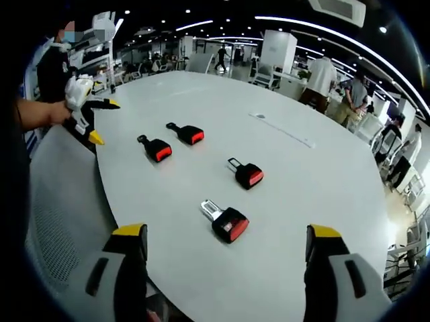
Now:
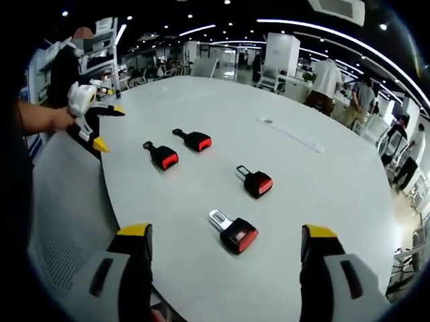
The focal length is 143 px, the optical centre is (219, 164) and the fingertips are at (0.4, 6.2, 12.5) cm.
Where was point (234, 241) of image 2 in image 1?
[225, 230]
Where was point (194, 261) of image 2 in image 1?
[187, 251]
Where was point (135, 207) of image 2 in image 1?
[130, 200]
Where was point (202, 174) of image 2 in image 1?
[194, 166]
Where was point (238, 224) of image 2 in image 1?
[229, 213]
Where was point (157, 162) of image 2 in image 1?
[151, 154]
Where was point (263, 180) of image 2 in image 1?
[254, 172]
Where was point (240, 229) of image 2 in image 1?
[232, 218]
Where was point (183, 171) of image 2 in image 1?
[176, 163]
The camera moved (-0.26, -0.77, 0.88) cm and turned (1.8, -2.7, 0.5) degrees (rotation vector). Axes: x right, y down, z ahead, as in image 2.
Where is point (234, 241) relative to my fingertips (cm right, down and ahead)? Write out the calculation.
In image 1: (225, 230)
Lens distortion: too large to triangulate
Estimated depth ≈ 19.0 cm
Right of the camera ≈ 2.1 cm
Down from the camera ≈ 11.6 cm
From the fingertips = (right, down, depth) - fingertips = (2.1, 11.6, 19.0) - (0.4, 6.2, 12.5) = (1.7, 5.4, 6.5) cm
Would closing now pinch that exact spot? no
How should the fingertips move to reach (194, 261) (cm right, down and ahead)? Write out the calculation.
In image 1: (187, 251)
Lens distortion: too large to triangulate
Estimated depth ≈ 18.6 cm
Right of the camera ≈ -4.1 cm
Down from the camera ≈ 15.6 cm
From the fingertips = (right, down, depth) - fingertips = (-4.1, 15.6, 18.6) - (0.4, 6.2, 12.5) = (-4.5, 9.4, 6.1) cm
Would closing now pinch that exact spot? no
